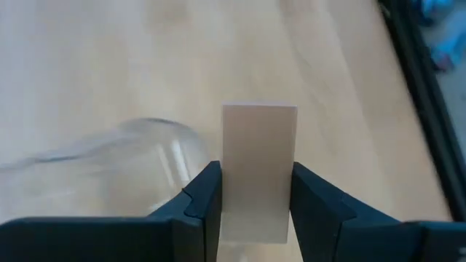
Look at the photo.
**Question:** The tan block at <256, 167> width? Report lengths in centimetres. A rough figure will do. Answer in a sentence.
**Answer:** Edge to edge, the tan block at <256, 167> spans 3 cm.

